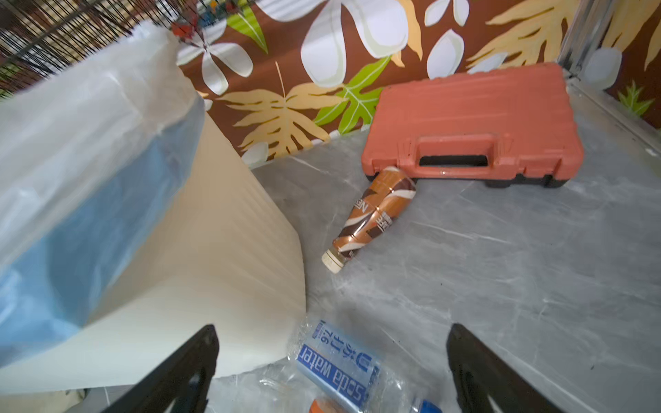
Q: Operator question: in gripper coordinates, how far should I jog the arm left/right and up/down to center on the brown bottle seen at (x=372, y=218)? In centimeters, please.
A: right 6.0 centimeters; down 6.9 centimeters
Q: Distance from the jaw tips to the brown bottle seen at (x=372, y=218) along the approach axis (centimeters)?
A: approximately 21.1 centimeters
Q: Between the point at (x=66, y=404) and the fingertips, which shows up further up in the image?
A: the fingertips
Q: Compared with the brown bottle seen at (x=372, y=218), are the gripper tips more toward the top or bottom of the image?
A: bottom
